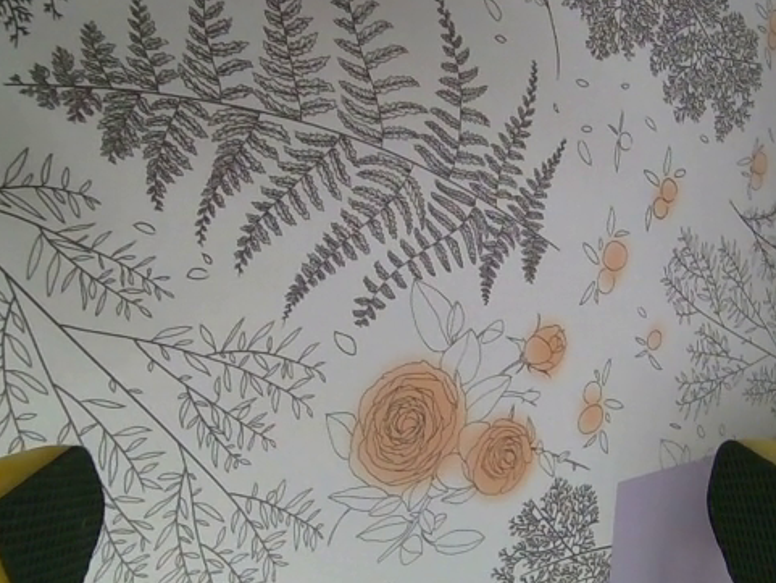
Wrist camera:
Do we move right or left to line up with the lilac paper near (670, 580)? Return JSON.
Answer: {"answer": "right"}
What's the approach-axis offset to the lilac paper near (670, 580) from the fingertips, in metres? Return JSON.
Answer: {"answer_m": 0.110}
